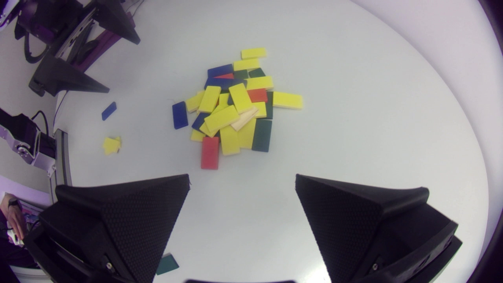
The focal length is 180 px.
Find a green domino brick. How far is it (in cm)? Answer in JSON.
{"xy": [264, 124], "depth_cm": 23.5}
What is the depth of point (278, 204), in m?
0.199
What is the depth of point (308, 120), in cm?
23.4
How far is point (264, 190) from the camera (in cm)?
20.8
